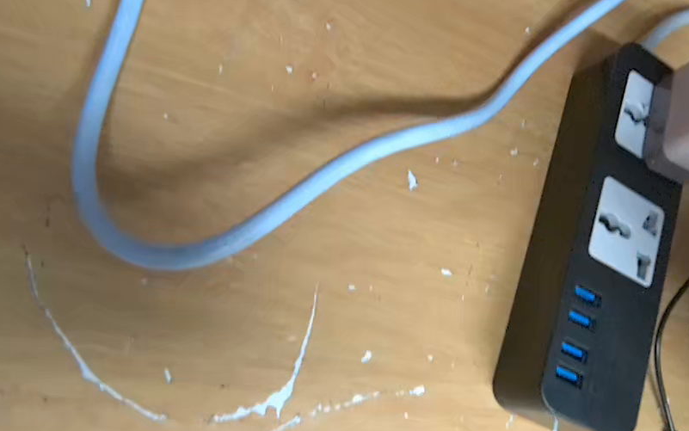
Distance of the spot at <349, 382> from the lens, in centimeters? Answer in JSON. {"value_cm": 21.6}
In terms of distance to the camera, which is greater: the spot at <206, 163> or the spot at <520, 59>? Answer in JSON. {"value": "spot at <520, 59>"}
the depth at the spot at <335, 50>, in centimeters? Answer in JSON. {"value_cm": 24.3}
